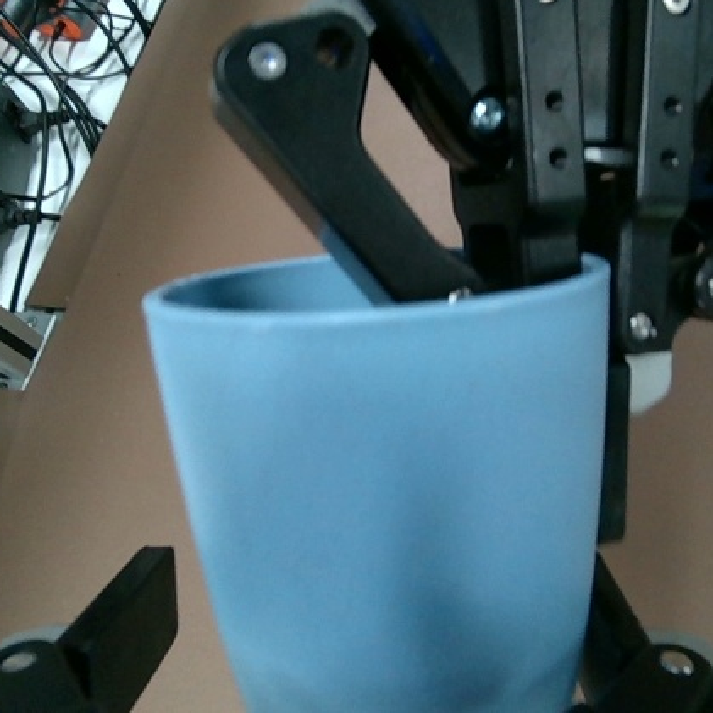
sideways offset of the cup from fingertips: right by 0.7 centimeters
